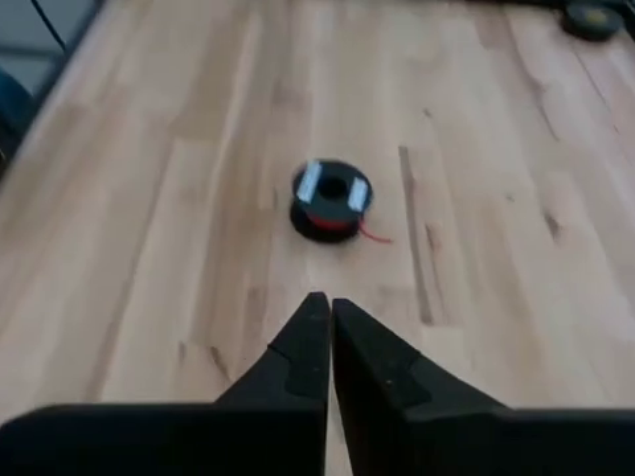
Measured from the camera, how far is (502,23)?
61.8cm

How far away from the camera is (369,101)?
48.4 cm

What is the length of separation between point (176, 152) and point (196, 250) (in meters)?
0.115

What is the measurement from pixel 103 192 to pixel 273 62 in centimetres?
25.5

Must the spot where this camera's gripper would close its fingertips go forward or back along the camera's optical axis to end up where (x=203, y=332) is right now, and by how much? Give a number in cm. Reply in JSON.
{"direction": "forward", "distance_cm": 19.8}

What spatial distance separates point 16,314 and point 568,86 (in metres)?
0.630

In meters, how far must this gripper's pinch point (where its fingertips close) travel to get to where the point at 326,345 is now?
0.033

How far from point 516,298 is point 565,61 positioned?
39.0 centimetres

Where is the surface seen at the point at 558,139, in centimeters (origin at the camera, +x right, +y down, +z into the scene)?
(26.2, -10.7, 48.4)

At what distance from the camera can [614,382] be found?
329 millimetres

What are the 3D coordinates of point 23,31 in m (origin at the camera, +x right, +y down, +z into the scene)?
(-1.214, -0.853, 1.681)

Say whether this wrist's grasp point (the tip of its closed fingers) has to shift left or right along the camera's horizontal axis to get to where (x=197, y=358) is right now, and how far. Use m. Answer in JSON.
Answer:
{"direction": "left", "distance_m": 0.088}

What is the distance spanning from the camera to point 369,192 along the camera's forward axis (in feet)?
1.179

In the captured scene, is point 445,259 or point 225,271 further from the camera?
point 445,259

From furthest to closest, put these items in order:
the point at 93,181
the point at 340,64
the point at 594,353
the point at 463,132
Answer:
the point at 340,64
the point at 463,132
the point at 93,181
the point at 594,353

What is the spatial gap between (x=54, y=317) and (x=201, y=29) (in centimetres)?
39.5

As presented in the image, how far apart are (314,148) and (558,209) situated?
242 millimetres

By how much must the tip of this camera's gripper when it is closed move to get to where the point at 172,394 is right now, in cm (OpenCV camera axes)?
(-10.1, 8.6, 17.1)

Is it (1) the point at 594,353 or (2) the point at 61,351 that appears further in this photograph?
(1) the point at 594,353

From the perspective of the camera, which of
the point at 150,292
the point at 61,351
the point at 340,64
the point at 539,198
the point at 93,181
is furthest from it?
the point at 340,64

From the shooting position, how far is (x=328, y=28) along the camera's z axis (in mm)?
561

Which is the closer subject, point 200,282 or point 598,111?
point 200,282

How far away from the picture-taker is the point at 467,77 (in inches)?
20.96

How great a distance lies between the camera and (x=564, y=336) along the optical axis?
0.345 meters

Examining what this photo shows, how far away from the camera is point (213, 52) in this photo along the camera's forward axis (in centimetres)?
50.3

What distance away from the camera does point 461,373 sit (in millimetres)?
317

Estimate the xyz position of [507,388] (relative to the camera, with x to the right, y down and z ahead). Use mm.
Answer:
(136, 108, 315)
